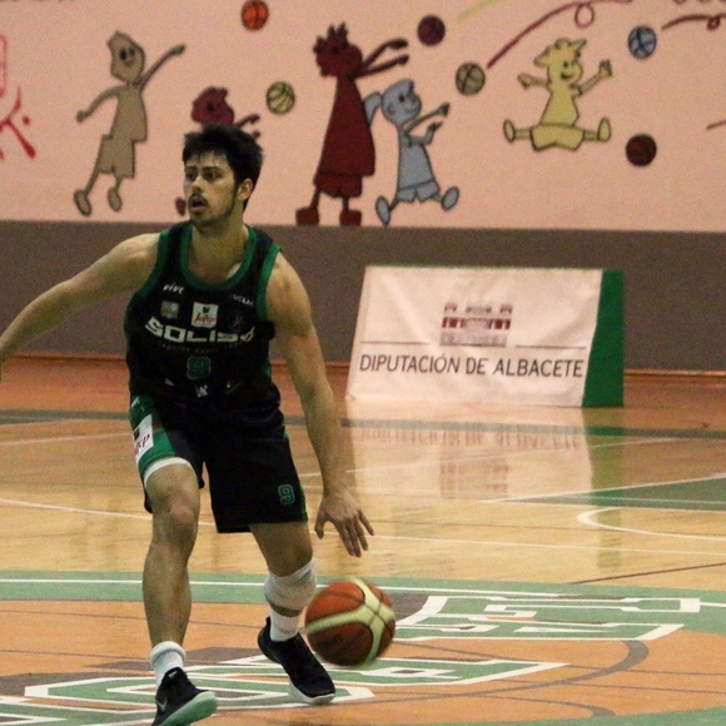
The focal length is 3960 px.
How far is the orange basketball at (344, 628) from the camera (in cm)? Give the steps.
Opposite edges: (304, 624), (396, 624)
True size ≈ 28.8 cm
Apparent size = 396 - 304 = 92 px
Depth = focal length * true size / apparent size = 3960 * 28.8 / 92 = 1239.7 cm
